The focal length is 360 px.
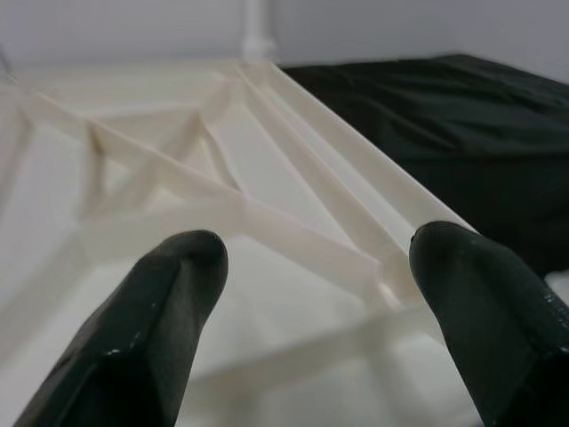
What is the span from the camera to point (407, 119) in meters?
0.467

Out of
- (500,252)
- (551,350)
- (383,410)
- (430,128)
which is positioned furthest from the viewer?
(430,128)

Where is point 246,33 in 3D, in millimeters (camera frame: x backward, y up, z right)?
(-465, 231, -53)

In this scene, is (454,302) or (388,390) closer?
(454,302)

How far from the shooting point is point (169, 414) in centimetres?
6.7

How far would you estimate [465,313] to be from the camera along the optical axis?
78mm

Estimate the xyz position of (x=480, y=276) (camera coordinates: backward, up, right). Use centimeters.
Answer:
(-7.2, -1.3, 3.9)

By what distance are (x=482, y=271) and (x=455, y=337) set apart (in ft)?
0.065

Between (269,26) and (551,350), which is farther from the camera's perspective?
(269,26)

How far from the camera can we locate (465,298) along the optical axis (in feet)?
0.255

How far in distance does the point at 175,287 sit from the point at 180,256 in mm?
10

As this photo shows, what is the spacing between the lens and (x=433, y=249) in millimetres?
91

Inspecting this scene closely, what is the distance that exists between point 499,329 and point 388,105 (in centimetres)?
48.3

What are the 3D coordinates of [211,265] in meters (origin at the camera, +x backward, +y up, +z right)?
(-0.091, -0.013, -0.019)

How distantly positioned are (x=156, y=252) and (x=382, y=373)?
12.8 cm

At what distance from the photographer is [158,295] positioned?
0.209ft

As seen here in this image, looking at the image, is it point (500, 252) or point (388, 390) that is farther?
point (388, 390)

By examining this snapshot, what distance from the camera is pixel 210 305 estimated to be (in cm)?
9.4

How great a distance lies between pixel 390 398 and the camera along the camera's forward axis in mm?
155

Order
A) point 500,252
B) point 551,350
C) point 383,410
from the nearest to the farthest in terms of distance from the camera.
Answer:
point 551,350 < point 500,252 < point 383,410

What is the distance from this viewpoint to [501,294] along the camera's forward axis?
6.6 cm

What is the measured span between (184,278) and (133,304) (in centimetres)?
1.4
